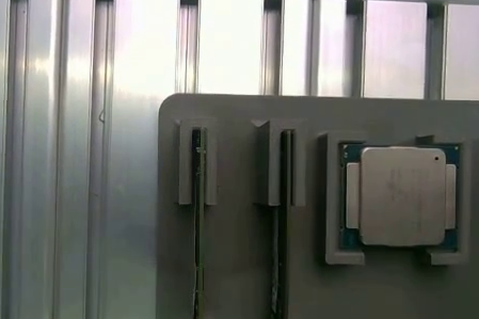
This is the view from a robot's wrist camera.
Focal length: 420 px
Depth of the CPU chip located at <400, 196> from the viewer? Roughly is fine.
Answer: Approx. 18 centimetres
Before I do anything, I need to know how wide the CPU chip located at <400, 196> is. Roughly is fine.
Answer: Approx. 5 centimetres
